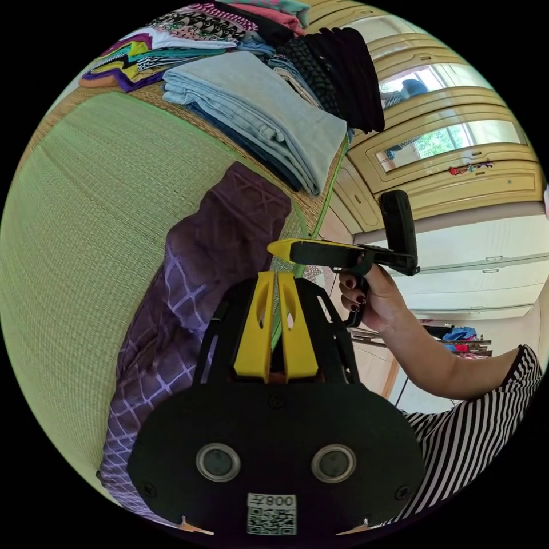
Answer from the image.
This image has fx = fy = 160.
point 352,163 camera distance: 1.11 metres
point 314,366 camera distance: 0.06 metres
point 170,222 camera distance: 0.23 metres
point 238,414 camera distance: 0.04 metres
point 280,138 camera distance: 0.28 metres
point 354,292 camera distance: 0.21 metres
